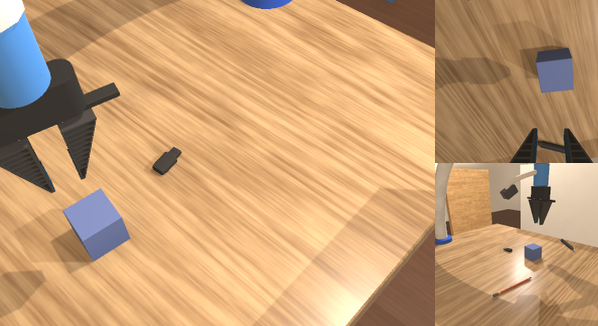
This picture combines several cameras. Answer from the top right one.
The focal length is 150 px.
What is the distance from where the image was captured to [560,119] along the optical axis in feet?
0.934

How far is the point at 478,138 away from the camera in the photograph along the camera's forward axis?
0.347 meters

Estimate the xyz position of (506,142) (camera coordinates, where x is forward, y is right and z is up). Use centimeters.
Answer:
(34.1, -2.0, -13.5)

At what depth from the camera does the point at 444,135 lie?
1.176 ft

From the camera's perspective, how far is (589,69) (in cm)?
22.7

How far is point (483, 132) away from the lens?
33.5 centimetres

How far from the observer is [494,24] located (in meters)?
0.227

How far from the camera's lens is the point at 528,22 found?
21.6 cm

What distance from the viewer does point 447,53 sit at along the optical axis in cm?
26.3

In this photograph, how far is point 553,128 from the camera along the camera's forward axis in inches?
11.74
